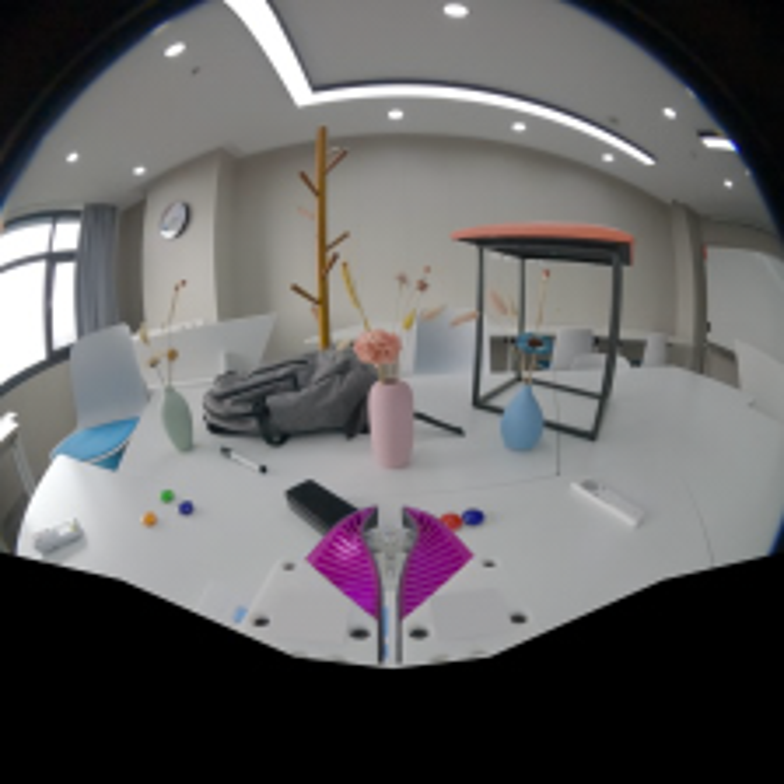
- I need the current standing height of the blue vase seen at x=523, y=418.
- approx. 114 mm
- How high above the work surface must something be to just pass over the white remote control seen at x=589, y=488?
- approx. 18 mm
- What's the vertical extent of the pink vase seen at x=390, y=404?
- approx. 146 mm
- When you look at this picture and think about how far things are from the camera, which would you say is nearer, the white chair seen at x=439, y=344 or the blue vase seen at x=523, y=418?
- the blue vase
